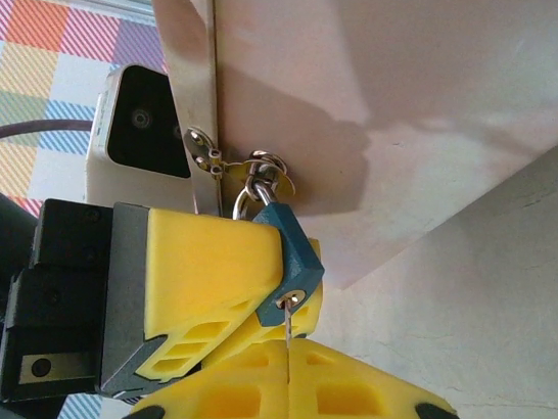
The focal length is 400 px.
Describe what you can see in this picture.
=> Yellow gripper fingers hold a teal padlock hooked through a metal latch on a pale box, while other yellow fingers hold a key at its keyhole, with a white camera-like device and a colourful checked cloth nearby.
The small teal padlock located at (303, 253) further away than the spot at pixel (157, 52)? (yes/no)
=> No.
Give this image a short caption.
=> Robot grippers unlocking a teal padlock
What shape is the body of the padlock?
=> It is angular, like a hexagon with flat sides and clear corners.
